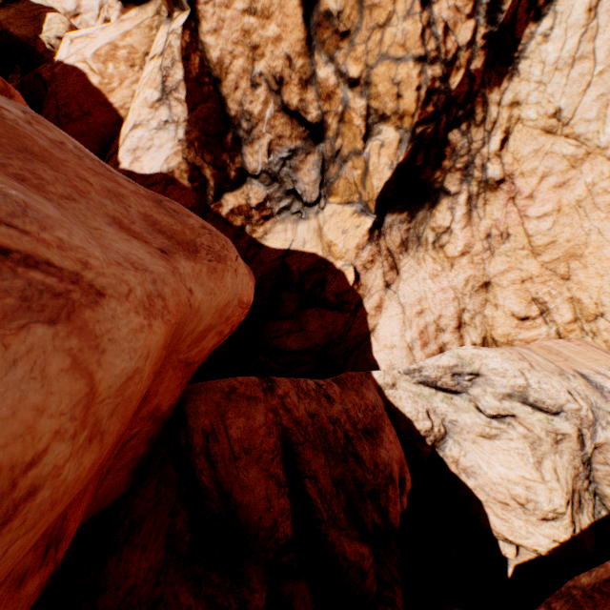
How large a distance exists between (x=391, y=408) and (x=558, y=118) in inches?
533

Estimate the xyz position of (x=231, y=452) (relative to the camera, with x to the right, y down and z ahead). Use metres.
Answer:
(-1.79, 3.57, 7.39)

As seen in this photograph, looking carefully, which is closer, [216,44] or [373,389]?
[373,389]

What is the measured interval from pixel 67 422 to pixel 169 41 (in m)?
17.6

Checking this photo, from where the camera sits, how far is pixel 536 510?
9398 mm

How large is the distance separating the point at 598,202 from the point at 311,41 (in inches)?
530

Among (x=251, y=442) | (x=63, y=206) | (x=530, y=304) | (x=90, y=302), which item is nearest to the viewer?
(x=90, y=302)

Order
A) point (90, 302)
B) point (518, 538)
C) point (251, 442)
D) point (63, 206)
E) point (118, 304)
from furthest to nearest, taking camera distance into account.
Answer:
point (518, 538)
point (251, 442)
point (63, 206)
point (118, 304)
point (90, 302)

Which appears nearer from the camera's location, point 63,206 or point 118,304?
point 118,304

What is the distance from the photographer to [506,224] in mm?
13227

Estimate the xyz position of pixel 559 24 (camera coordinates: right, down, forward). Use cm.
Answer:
(966, -1068, 1160)

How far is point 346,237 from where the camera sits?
13.9 meters

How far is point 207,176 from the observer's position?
48.3 ft

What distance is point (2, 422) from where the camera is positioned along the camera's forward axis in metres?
1.86

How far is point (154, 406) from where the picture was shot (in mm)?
6012

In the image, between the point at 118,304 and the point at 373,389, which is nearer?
the point at 118,304

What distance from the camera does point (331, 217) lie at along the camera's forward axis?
1497 centimetres

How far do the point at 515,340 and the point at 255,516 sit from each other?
12.7 meters

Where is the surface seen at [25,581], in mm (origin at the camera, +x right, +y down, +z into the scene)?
(-2452, 2427, 2674)

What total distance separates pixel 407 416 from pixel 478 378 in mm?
2841

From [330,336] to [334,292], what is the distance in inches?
79.1

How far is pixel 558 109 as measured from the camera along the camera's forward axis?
12367mm

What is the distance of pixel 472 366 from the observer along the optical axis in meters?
10.8
